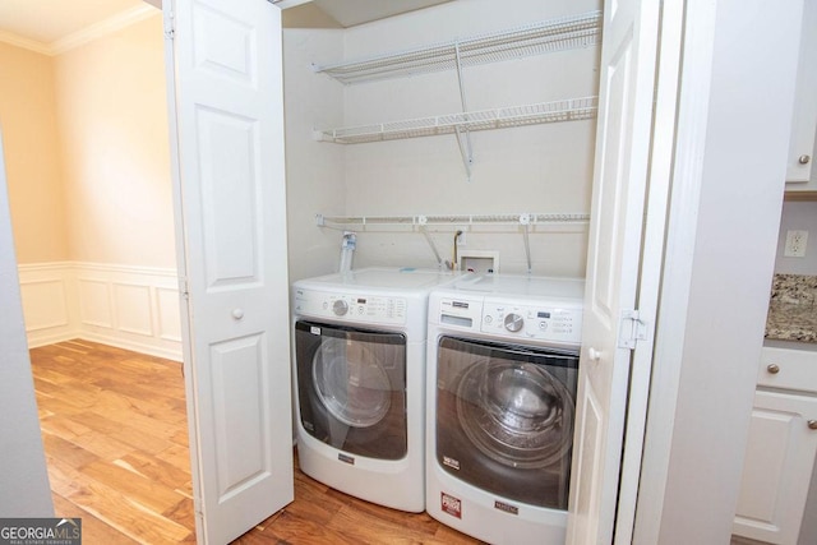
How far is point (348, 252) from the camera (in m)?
2.246
